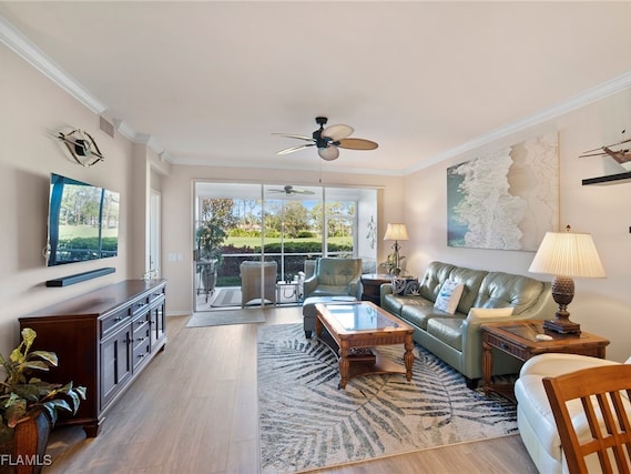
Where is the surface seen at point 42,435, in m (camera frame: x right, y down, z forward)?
(-1.54, 1.12, 1.83)

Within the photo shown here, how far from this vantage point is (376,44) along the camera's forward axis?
6.80 ft

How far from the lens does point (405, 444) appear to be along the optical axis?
206 centimetres

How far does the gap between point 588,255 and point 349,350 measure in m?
2.11

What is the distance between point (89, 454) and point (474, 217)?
4447mm

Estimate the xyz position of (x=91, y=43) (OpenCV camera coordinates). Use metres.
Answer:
(-1.51, -1.31, 2.18)

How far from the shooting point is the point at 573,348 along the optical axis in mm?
2202

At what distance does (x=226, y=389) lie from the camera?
2888 millimetres

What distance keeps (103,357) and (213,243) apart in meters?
3.59

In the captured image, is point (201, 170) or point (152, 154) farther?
point (201, 170)

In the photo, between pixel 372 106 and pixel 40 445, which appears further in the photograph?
pixel 372 106

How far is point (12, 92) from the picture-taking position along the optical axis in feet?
7.05

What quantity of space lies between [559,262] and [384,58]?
201cm

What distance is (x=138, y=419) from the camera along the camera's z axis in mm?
2452

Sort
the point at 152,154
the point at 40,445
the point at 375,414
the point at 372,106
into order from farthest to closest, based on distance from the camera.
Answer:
the point at 152,154 → the point at 372,106 → the point at 375,414 → the point at 40,445

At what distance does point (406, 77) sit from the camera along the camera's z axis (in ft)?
8.17

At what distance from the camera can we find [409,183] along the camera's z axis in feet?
19.8

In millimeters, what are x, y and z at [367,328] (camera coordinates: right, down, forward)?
(511, 882, 2990)

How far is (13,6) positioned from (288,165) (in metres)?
4.00

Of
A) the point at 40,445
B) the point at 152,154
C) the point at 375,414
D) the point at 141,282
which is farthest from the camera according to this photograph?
the point at 152,154

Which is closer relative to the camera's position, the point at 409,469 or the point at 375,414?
the point at 409,469

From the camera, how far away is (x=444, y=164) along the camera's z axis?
4.85m

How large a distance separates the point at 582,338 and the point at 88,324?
3.60 meters
